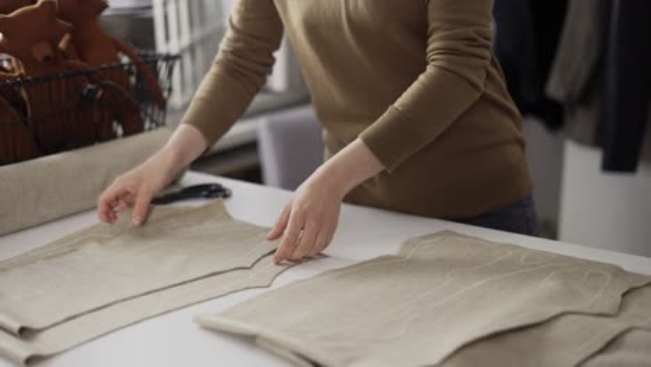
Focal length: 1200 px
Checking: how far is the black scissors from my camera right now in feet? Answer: 7.6ft
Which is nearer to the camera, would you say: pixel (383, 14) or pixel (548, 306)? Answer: Pixel (548, 306)
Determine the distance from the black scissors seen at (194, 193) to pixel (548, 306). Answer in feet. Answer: 2.8ft
